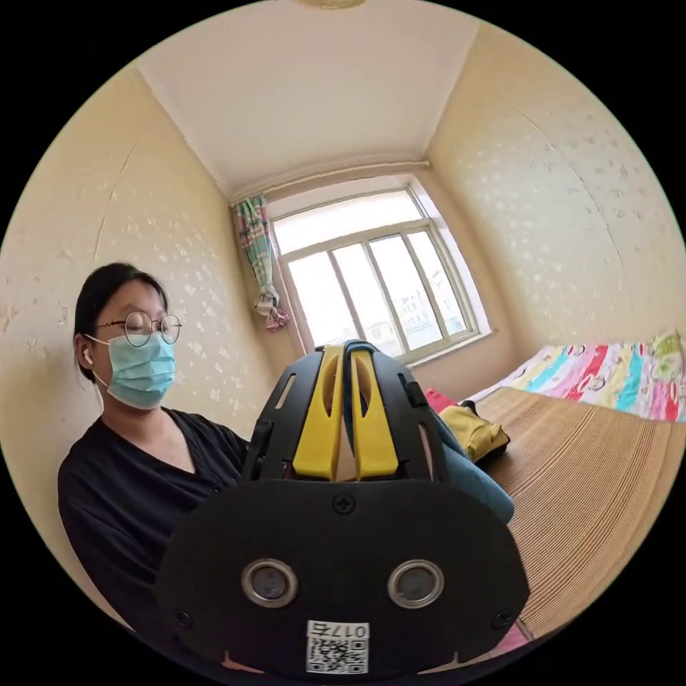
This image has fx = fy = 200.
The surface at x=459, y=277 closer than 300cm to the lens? yes
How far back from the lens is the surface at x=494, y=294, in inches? about 69.0in
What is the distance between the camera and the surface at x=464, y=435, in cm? about 65.4cm
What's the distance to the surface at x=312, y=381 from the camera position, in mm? about 91mm
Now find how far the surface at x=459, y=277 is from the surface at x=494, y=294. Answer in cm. about 44.0cm
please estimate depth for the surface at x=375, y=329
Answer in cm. about 193.4cm
